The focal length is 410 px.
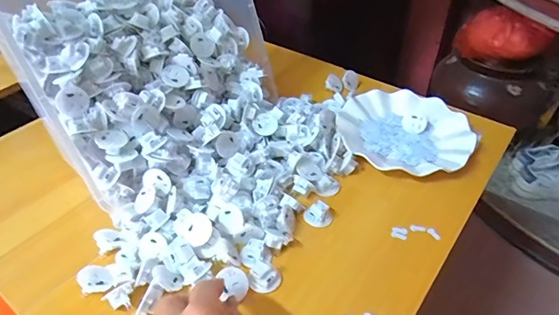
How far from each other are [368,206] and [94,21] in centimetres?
38.9

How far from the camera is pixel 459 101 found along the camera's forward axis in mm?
1133

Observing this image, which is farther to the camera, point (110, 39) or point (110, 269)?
point (110, 39)

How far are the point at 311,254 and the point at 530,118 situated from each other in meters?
0.955

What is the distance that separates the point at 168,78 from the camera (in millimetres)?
503

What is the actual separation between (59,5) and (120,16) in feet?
0.230

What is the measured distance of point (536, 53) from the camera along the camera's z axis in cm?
102.8

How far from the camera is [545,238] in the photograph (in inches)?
39.76

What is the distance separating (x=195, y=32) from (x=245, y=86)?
9.7 centimetres

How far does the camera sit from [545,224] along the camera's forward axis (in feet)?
3.423

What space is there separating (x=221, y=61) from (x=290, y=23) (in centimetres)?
43.7

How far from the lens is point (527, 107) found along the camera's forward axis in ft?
3.606

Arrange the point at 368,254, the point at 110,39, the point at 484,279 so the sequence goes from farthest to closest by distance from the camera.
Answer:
the point at 484,279, the point at 110,39, the point at 368,254

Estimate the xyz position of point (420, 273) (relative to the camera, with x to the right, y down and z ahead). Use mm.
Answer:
(147, 120, 429)

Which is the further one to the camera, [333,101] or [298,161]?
[333,101]

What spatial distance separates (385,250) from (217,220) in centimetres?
18.6

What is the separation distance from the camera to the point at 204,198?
468 mm

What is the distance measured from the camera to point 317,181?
505 mm

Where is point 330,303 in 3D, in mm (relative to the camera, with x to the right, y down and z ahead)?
(49, 142, 400)

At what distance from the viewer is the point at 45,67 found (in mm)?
444

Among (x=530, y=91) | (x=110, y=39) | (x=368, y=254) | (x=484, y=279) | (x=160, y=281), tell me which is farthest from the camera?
(x=530, y=91)

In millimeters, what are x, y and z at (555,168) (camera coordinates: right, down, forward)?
(730, 29, 1089)

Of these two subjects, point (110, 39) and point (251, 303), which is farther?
point (110, 39)
